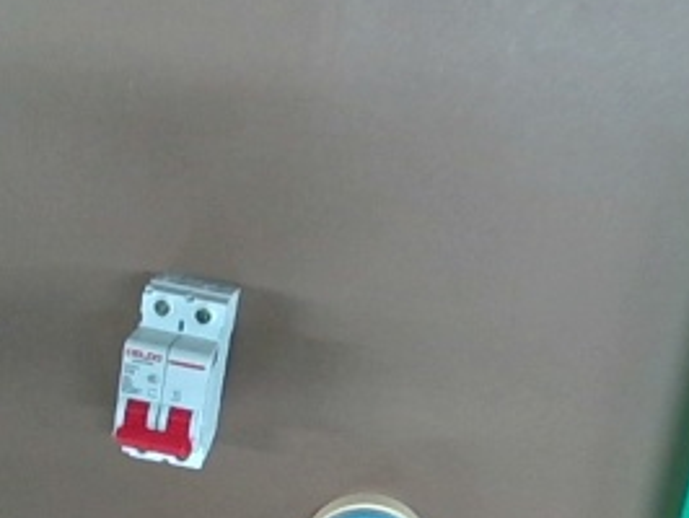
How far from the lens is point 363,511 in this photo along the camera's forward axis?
1.557 ft

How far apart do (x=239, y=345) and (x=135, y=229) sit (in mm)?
71

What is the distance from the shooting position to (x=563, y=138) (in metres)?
0.45

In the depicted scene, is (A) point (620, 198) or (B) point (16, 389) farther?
(B) point (16, 389)

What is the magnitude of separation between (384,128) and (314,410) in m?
0.14

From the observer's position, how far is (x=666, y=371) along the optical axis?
46.9cm

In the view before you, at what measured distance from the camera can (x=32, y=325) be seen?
1.582ft

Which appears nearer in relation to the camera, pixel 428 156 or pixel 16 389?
pixel 428 156

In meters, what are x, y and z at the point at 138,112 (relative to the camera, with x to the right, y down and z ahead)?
(-0.090, -0.063, 0.460)

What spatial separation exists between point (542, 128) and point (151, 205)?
0.18 metres

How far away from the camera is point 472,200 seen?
46.0 cm

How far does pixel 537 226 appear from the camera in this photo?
18.10 inches

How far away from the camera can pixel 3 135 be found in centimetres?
46.6

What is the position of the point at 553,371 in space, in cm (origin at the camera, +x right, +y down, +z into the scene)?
(10.0, 5.4, 47.2)

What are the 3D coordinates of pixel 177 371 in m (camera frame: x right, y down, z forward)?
(-0.068, 0.047, 0.414)

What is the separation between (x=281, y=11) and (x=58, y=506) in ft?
0.86

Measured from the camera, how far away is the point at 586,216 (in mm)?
458

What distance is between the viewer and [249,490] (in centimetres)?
49.3

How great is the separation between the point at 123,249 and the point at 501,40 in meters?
0.19

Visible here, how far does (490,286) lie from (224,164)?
0.437 ft
